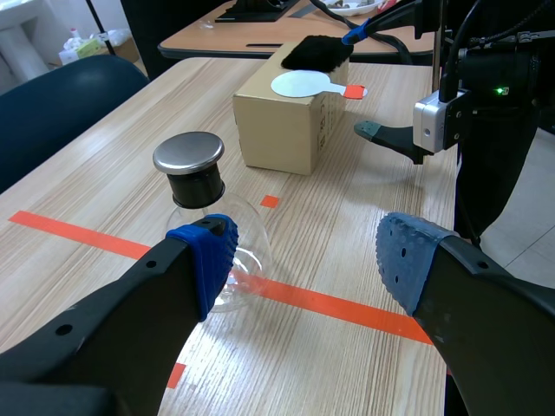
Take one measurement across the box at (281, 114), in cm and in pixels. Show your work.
Real span ≈ 13.0 cm
Opposite edges: (247, 80), (321, 153)
Span in pixels = √((321 - 247)² + (153 - 80)²) = 104 px
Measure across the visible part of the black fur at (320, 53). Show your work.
Real span ≈ 7.5 cm
Opposite edges: (291, 51), (348, 55)
Span in pixels = √((348 - 291)² + (55 - 51)²) = 57 px
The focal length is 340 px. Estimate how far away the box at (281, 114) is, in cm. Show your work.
Distance from the camera = focal length · real span / span in pixels = 340 · 13.0 / 104 = 42.5 cm
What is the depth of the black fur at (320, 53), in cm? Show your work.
Distance from the camera = focal length · real span / span in pixels = 340 · 7.5 / 57 = 44.7 cm
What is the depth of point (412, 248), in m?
0.11
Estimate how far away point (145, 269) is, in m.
0.09
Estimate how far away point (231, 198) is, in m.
0.29
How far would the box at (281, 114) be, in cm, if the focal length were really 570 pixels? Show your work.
Distance from the camera = focal length · real span / span in pixels = 570 · 13.0 / 104 = 71.2 cm
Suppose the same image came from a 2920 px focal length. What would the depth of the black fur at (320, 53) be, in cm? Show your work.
Distance from the camera = focal length · real span / span in pixels = 2920 · 7.5 / 57 = 384.2 cm
